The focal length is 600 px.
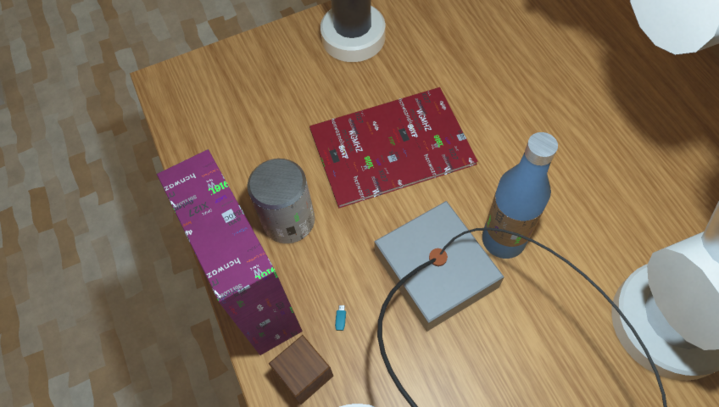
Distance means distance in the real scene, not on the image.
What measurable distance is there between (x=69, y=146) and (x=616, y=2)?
161.1 centimetres

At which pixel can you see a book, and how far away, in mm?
(391, 147), 882 mm

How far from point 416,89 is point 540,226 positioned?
0.950ft

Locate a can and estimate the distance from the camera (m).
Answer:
(281, 200), 0.733 m

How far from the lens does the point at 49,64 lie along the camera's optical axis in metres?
2.05

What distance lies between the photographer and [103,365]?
155.6 cm

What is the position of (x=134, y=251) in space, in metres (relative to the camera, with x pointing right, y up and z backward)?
(-0.640, -0.136, -1.704)

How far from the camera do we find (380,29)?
0.96m

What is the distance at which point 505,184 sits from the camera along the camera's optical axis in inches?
26.84

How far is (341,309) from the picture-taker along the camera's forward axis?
775 millimetres

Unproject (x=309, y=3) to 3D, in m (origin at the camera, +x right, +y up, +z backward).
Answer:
(-0.176, 0.709, -2.130)

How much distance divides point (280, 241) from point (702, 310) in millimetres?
503

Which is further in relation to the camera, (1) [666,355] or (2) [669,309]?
(1) [666,355]

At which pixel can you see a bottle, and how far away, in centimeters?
[521,198], 67.0 centimeters

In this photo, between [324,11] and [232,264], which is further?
[324,11]

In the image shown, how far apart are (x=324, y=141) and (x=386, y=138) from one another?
9.2 centimetres

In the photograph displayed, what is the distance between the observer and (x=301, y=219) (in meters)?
0.78

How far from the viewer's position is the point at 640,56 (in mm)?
954

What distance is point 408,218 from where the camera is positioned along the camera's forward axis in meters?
0.84

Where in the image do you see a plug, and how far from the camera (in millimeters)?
(340, 318), 768 millimeters

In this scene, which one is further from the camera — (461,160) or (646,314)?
(461,160)
